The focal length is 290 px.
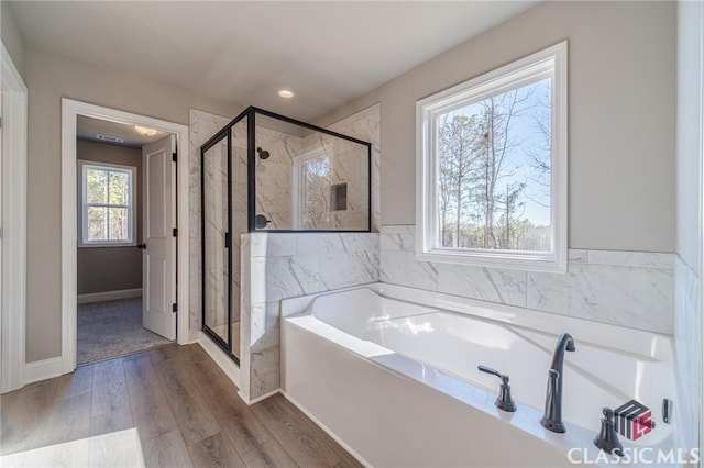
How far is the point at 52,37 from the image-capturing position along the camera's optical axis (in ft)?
6.81

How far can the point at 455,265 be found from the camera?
7.20ft

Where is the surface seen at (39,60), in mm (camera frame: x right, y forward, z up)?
(-2364, 2182, 1309)

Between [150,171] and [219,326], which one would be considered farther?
[150,171]

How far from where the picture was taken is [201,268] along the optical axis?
294cm

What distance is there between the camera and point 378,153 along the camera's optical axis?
2785 mm

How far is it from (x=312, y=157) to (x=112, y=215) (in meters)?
3.99

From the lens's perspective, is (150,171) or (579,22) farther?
(150,171)

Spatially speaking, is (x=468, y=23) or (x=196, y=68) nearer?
(x=468, y=23)

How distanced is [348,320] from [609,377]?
1.61 metres

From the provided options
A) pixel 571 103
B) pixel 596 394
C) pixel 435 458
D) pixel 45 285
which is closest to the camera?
pixel 435 458

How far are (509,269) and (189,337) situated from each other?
292 centimetres

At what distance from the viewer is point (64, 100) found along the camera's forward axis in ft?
7.43

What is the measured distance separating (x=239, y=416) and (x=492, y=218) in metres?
2.12

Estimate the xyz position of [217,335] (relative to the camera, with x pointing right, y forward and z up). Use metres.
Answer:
(-1.23, 2.64, -0.93)

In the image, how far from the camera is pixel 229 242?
2.55 m

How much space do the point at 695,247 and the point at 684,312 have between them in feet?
1.23

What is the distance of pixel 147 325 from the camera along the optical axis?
3.22m

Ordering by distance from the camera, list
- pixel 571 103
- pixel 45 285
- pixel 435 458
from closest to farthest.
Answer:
pixel 435 458, pixel 571 103, pixel 45 285

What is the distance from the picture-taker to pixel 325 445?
1.52 metres

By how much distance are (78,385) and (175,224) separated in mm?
1445

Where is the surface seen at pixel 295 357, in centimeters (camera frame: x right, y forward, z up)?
(-37, 187, -80)

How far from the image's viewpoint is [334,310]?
2.30m
